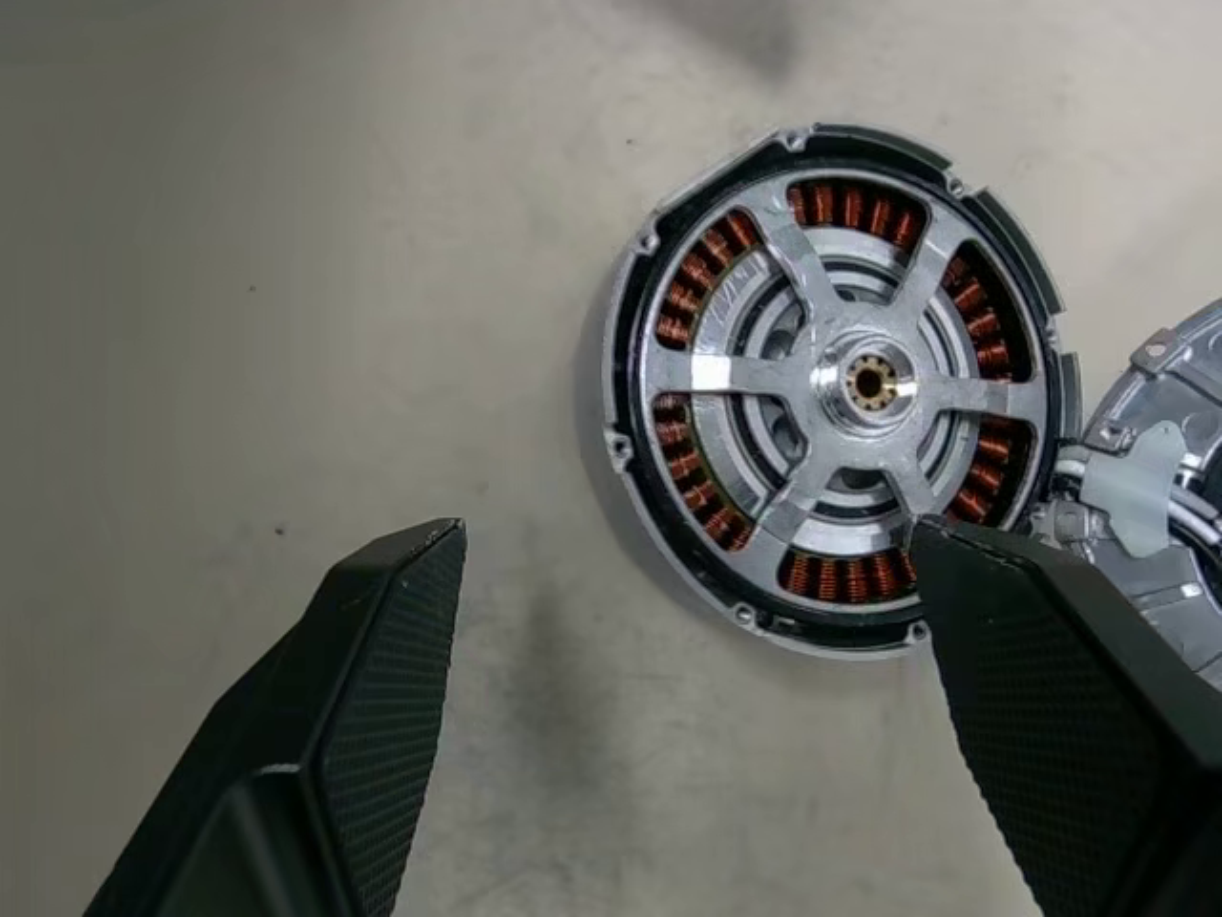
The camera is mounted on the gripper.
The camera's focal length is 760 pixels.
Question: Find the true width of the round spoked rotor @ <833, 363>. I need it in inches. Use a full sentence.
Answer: The physical width of the round spoked rotor @ <833, 363> comes out to 3.4 inches.

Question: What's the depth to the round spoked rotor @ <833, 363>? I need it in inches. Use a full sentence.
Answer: The z-distance from the camera to the round spoked rotor @ <833, 363> is 5.3 inches.

